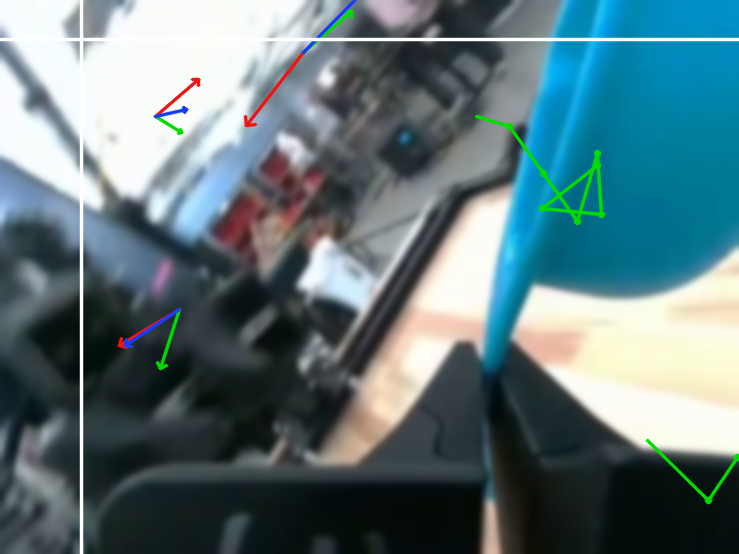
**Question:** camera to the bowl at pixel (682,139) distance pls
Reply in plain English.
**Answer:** Depth: 2.9 in.

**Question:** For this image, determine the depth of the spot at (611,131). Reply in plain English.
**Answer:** Maybe 2.9 in.

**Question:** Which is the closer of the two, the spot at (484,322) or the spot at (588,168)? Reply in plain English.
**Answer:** That would be the spot at (588,168).

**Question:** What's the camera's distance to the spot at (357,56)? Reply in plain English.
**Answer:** Its depth is about 182.4 in.

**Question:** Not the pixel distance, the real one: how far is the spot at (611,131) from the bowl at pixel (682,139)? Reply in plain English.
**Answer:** Roughly 0.5 in.

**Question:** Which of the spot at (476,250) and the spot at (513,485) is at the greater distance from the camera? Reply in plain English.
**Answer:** My answer is the spot at (476,250).

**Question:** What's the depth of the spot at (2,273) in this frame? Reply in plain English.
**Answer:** Around 11.1 in.

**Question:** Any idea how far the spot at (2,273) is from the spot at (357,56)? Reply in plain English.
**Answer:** Roughly 188.9 in.

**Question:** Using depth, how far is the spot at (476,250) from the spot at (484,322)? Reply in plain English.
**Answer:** roughly 5.7 in

